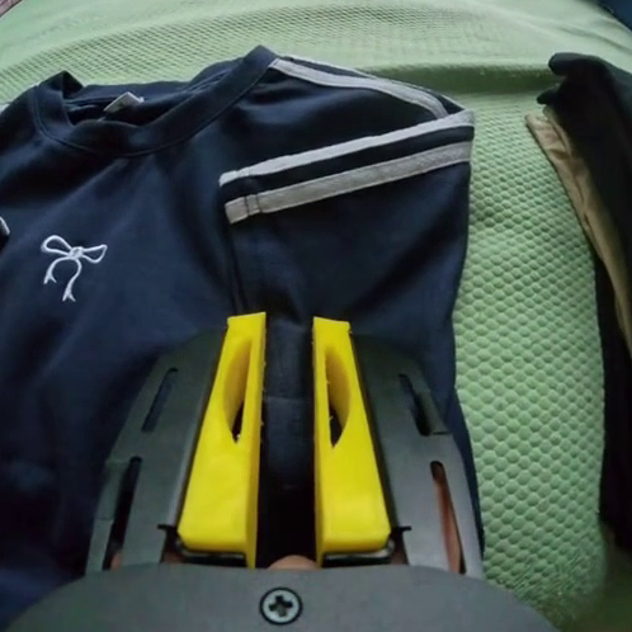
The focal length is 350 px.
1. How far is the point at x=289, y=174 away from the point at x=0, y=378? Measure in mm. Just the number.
181
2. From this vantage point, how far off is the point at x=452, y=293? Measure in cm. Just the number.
16.3
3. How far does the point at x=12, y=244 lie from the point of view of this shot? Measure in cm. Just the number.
16.1
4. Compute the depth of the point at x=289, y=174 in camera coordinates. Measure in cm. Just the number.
17.3
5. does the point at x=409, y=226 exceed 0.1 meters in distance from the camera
Yes
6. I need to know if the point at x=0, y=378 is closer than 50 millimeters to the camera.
No
